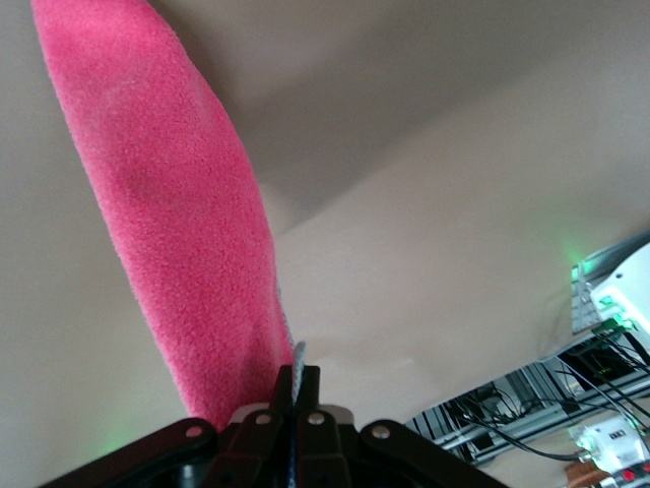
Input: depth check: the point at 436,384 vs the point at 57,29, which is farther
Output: the point at 436,384
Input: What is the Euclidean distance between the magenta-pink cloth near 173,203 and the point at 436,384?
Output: 0.60 metres
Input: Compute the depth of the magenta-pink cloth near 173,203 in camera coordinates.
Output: 0.16 metres
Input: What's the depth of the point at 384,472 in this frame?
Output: 0.10 metres
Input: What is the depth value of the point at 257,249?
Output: 0.17 metres
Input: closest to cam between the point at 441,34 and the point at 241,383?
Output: the point at 241,383
